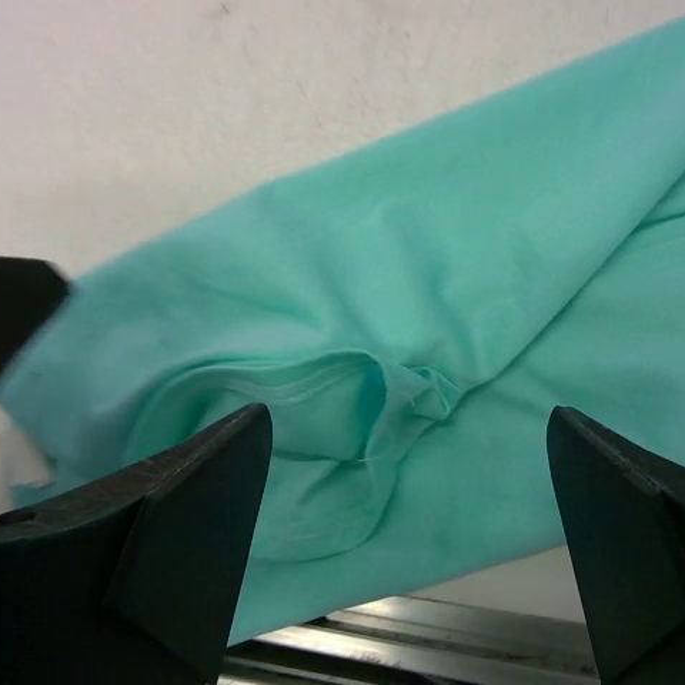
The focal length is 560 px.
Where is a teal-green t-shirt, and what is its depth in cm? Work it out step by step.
Pixel: (555, 286)
Edges: (400, 133), (538, 552)
Size in pixels = √((538 - 400)² + (552 - 133)²) = 441 px
Actual size ≈ 20.1 cm
Depth = focal length × actual size / size in pixels = 560 × 20.1 / 441 = 25.5 cm
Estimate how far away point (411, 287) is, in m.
0.254
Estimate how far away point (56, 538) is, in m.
0.064
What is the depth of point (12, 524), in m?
0.072
